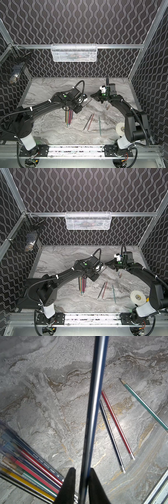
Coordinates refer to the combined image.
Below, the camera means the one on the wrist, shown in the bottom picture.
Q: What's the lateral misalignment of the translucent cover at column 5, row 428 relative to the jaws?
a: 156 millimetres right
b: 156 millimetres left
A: b
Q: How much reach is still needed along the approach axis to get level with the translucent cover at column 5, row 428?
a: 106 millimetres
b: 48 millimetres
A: a
